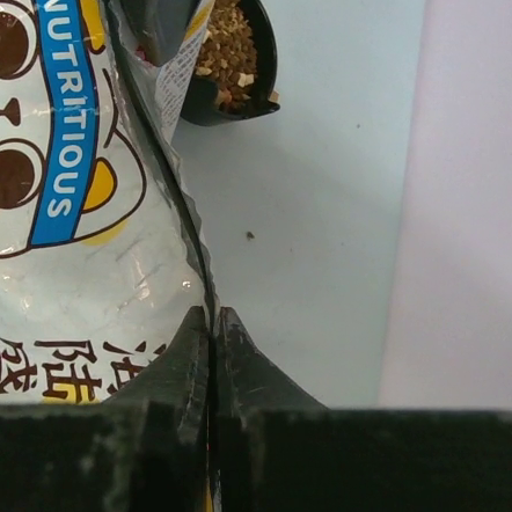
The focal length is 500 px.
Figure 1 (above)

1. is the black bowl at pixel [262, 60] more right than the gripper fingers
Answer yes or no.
Yes
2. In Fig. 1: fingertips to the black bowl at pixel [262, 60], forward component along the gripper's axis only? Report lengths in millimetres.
Approx. 360mm.
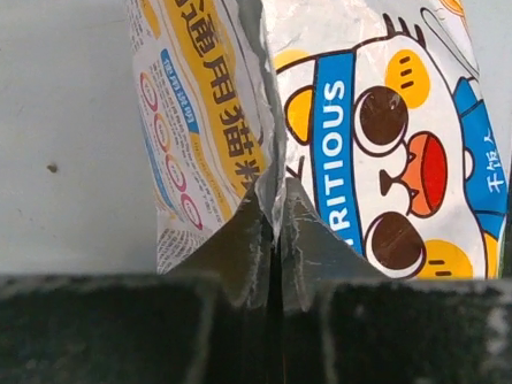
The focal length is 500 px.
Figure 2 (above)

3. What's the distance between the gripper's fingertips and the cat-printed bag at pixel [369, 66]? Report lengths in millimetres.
The cat-printed bag at pixel [369, 66] is 58mm away.
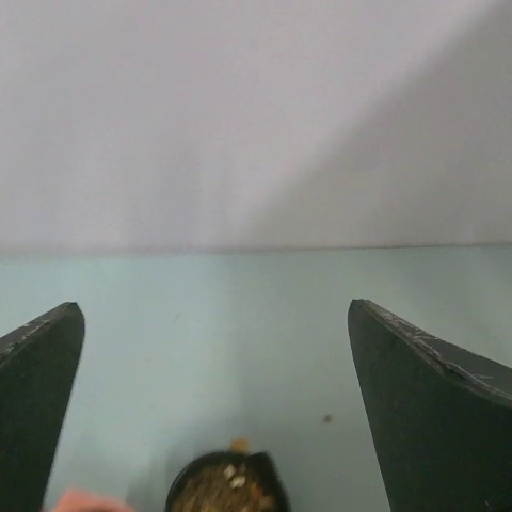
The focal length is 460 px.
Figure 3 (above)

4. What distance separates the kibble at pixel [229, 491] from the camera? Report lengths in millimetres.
Estimated at 489mm.
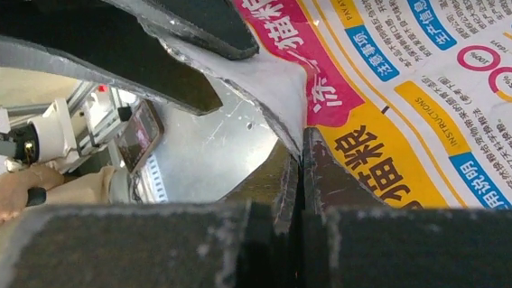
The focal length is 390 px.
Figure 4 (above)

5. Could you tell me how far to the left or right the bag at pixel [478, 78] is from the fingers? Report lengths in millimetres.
Best guess: 76mm to the right.
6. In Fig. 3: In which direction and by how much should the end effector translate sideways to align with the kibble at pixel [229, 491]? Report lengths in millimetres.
It's 12mm to the right.
